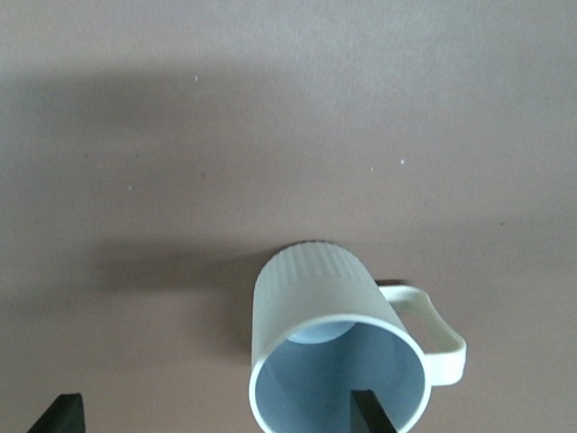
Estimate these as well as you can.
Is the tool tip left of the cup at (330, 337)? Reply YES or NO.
YES.
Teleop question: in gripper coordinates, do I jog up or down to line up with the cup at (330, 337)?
Down.
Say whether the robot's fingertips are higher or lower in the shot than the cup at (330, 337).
Lower.
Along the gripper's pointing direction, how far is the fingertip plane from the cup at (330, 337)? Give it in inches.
5.2 in.
